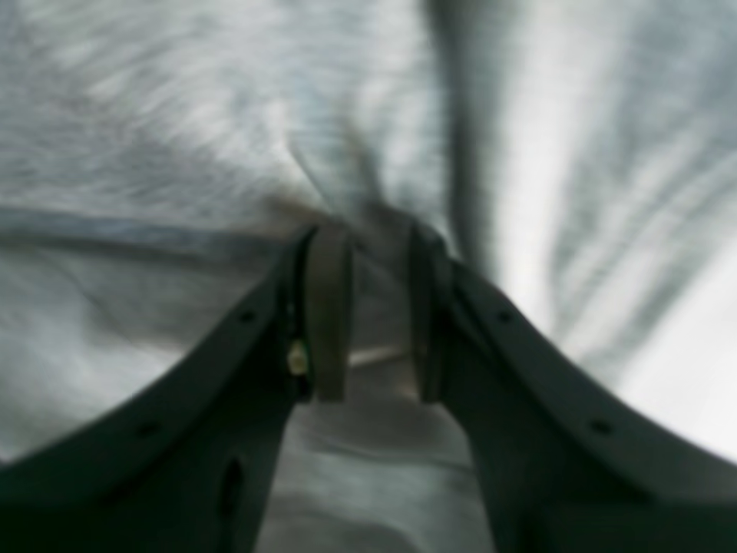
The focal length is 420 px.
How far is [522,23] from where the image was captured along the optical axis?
0.107m

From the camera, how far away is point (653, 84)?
0.116 metres

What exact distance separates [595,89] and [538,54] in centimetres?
2.0

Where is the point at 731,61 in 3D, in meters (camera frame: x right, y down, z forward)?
(0.100, -0.059, 0.112)

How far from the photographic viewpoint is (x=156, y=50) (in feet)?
0.376

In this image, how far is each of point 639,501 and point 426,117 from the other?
0.092 m

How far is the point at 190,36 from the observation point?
0.114 m

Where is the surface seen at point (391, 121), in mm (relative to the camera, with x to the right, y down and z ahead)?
(6, -40, 110)

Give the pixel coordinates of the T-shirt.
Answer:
(117, 153)

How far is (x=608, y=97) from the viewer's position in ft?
0.371

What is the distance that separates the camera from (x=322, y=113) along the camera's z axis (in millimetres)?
111

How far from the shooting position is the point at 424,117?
10.8 centimetres

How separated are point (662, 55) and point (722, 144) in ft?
0.105

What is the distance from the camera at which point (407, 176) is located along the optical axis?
0.368 feet

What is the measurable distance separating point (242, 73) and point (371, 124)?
0.036m
